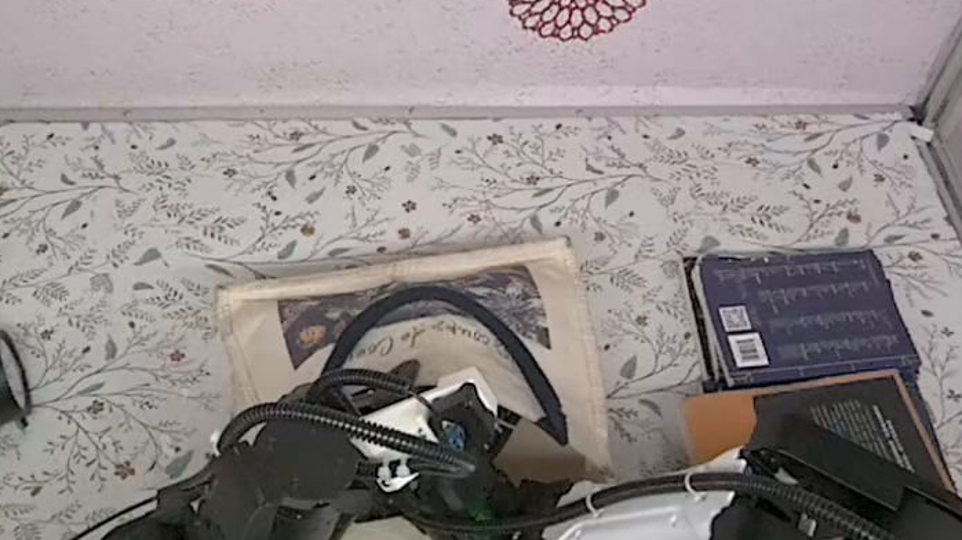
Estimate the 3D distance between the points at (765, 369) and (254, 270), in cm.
52.1
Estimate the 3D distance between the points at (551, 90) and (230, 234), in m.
0.434
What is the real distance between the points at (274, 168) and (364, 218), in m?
0.130
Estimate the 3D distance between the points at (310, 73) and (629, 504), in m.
0.748
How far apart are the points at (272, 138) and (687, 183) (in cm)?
48.6
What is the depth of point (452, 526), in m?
0.725
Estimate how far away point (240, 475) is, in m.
0.527
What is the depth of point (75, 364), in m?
1.021
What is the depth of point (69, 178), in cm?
117.9
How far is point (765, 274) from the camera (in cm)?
102.0
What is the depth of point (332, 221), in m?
1.135
